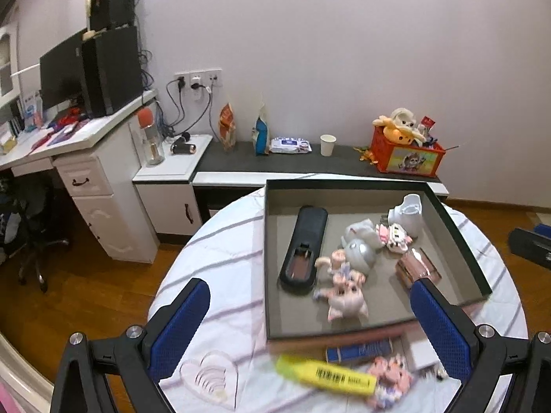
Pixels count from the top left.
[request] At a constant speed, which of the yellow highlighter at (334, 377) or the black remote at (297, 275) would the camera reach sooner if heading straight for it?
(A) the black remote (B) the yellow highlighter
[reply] B
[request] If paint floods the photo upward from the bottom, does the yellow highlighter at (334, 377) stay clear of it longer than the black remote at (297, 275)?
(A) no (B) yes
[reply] A
